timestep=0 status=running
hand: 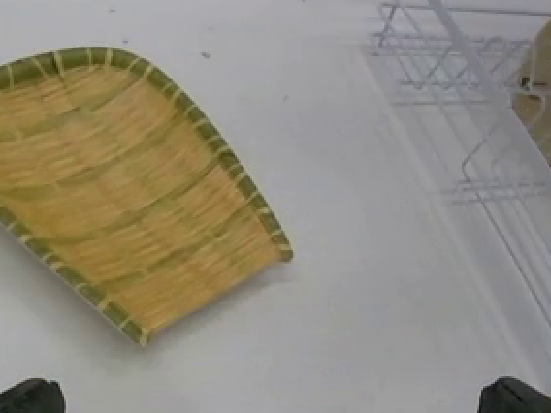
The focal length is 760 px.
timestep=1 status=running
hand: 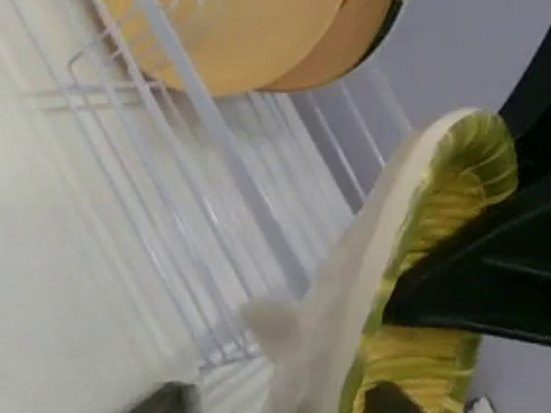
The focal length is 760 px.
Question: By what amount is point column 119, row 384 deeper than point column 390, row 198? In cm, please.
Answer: 25.6 centimeters.

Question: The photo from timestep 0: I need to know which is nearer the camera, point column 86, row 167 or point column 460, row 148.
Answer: Point column 86, row 167.

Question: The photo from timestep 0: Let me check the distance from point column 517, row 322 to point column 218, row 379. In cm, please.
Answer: 23.9 centimeters.

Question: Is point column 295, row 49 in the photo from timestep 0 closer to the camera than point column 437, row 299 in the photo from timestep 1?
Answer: No.

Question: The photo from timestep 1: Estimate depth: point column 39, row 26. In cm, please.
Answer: 52.4 centimeters.

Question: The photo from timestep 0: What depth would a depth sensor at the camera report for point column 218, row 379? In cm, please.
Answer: 44.8 centimeters.

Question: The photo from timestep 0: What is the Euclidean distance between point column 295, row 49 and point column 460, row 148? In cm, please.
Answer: 16.5 centimeters.

